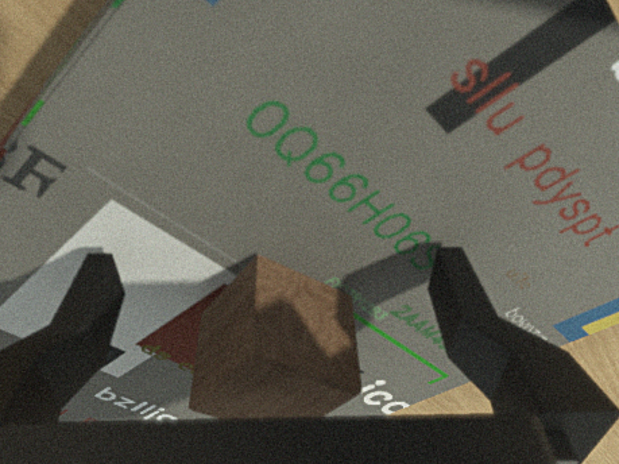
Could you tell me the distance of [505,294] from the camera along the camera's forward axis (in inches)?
5.54

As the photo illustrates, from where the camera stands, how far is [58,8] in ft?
0.362

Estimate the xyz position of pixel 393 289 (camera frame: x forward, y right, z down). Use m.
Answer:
(0.138, 0.022, 0.015)

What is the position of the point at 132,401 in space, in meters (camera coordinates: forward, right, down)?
(0.178, -0.062, 0.060)

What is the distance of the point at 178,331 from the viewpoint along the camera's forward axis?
149 mm

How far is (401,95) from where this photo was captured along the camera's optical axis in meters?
0.096

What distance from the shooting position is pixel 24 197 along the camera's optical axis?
11.1 centimetres

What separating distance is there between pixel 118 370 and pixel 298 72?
0.118 metres

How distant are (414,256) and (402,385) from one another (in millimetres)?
65

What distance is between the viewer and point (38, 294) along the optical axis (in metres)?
0.135

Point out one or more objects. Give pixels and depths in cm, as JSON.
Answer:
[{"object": "book", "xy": [318, 157], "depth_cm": 10.6}, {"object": "block", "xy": [275, 347], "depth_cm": 11.0}]

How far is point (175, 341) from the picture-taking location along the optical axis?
0.500 ft

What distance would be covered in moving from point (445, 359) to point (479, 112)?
91 mm

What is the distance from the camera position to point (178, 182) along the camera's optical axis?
0.109m
